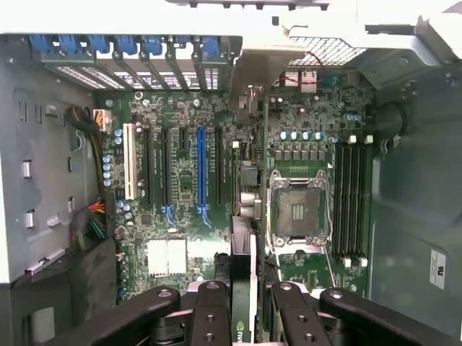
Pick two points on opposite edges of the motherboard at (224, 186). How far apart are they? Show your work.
True size ≈ 31.7 cm
Edges: (106, 189), (370, 183)
Size in the image = √((370 - 106)² + (189 - 183)²) = 264 px
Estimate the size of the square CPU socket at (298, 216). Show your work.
True size ≈ 5.8 cm
Edges: (298, 188), (298, 236)
Size in the image = 236 - 188 = 48 px
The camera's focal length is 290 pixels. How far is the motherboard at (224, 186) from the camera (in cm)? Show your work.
Distance = focal length · true size / size in the image = 290 · 31.7 / 264 = 34.8 cm
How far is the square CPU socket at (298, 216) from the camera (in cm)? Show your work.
Distance = focal length · true size / size in the image = 290 · 5.8 / 48 = 35.0 cm
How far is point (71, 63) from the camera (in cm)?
22.1
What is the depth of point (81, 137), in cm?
28.7
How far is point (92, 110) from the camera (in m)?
0.322
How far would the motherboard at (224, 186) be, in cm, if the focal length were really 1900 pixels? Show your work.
Distance = focal length · true size / size in the image = 1900 · 31.7 / 264 = 228.1 cm
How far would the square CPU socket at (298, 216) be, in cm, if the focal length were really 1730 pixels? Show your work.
Distance = focal length · true size / size in the image = 1730 · 5.8 / 48 = 209.0 cm
